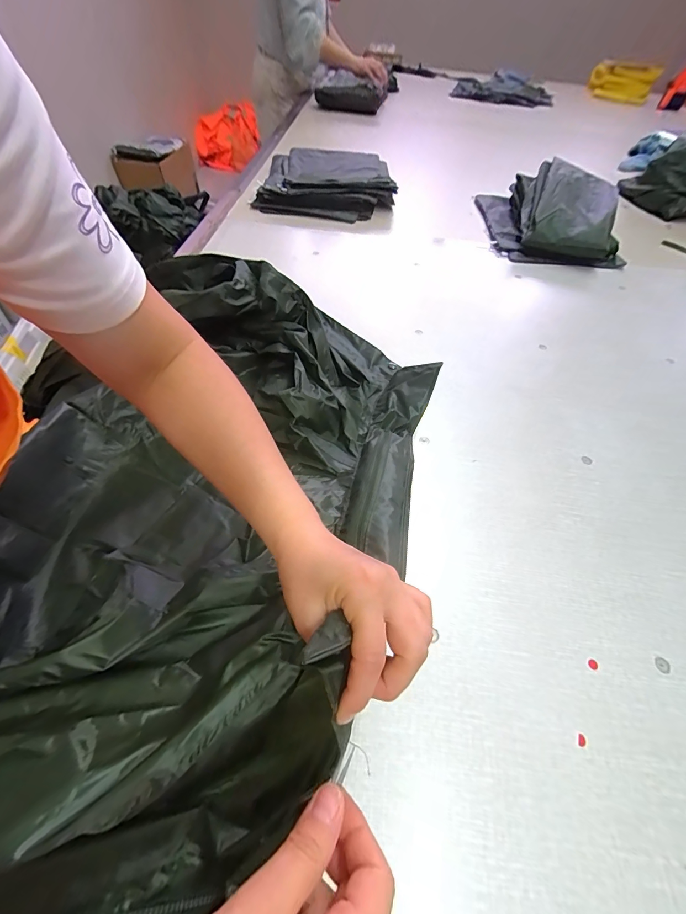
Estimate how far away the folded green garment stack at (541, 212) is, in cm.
87.6
